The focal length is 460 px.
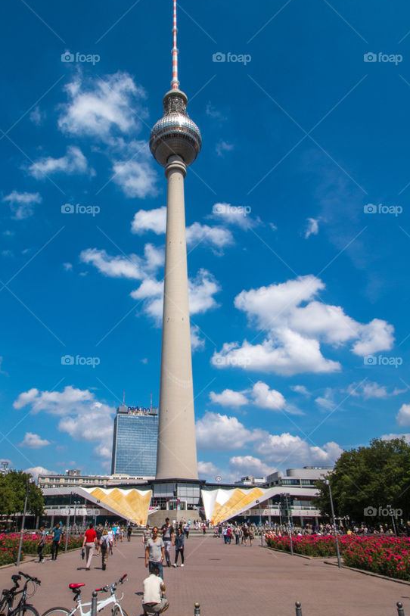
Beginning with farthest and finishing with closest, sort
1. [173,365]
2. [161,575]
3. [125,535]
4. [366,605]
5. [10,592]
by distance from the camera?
[173,365]
[125,535]
[161,575]
[366,605]
[10,592]

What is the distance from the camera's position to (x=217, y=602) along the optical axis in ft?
45.5

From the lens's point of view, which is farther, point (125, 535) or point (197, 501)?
point (197, 501)

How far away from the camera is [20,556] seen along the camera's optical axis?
2495 centimetres

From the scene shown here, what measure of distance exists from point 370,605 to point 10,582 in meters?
12.9

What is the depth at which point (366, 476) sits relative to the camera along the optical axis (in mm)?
54070

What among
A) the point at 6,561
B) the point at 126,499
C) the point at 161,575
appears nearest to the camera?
the point at 161,575

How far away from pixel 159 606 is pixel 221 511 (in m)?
56.8

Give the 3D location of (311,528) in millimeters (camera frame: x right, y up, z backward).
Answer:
(18005, -38420, -79766)

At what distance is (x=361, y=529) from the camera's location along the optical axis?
50.6 m

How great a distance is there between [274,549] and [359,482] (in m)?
21.6

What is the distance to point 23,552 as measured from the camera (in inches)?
1103

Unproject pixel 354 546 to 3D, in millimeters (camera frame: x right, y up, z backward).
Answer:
(7829, -12806, -24712)

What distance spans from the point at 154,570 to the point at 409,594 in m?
8.98

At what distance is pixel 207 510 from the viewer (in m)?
63.1

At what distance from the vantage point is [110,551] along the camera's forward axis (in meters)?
27.3

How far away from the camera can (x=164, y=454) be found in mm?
69628

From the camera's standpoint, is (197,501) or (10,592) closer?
(10,592)

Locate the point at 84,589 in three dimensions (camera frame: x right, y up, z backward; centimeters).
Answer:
(-404, -945, -1488)

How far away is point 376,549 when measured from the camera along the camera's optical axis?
22298 millimetres

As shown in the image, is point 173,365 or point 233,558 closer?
point 233,558

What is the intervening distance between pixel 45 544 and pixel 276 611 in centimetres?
2130

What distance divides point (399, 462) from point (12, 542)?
43632 millimetres
